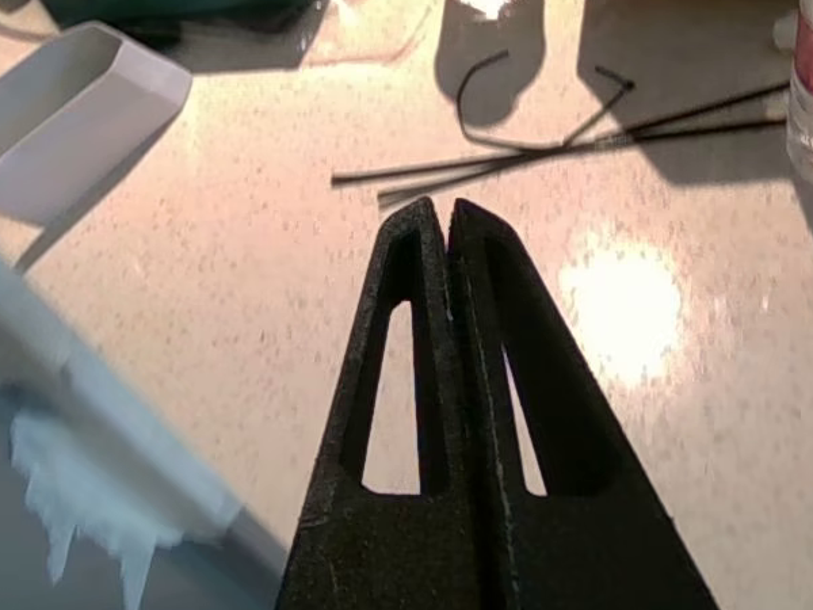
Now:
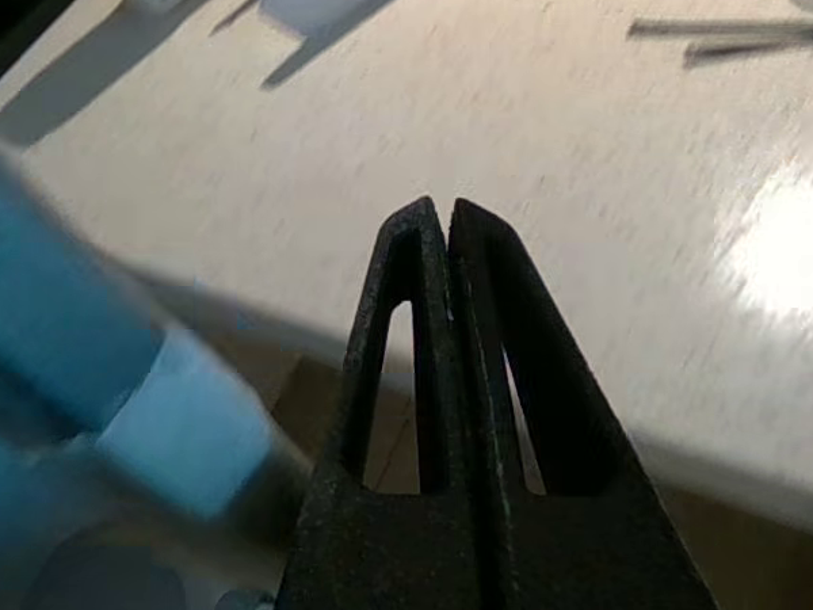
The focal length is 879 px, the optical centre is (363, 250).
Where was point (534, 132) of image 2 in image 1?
[255, 288]
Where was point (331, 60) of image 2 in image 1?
[71, 242]
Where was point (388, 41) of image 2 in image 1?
[121, 218]
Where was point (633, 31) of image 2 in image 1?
[335, 182]
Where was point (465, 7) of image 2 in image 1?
[189, 177]
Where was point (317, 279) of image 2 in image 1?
hidden
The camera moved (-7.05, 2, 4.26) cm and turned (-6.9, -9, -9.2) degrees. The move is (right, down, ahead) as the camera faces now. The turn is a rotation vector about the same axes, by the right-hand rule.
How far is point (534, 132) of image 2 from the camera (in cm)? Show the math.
Match in image 1: (255, 288)
Lens distortion: small
Without the rotation = (255, 288) rotated by (6.9, 9, 9.2) degrees = (397, 176)
Disparity in x = 397 - 534 = -137 px
Pixels from centre = 397 - 363 = 34 px
Depth = (focal length · move right - pixels from centre · move ahead) / disparity = (879 · (-7.05) - 34 · 4.26) / (-137) = (-6196.95 - 144.84) / (-137) = -6341.79 / (-137) = 46.3 cm
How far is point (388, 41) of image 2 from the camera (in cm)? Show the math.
Match in image 1: (121, 218)
Lens distortion: small
Without the rotation = (121, 218) rotated by (6.9, 9, 9.2) degrees = (278, 87)
Disparity in x = 278 - 388 = -110 px
Pixels from centre = 278 - 363 = -85 px
Depth = (focal length · move right - pixels from centre · move ahead) / disparity = (879 · (-7.05) - (-85) · 4.26) / (-110) = (-6196.95 - (-362.1)) / (-110) = -5834.85 / (-110) = 53.0 cm
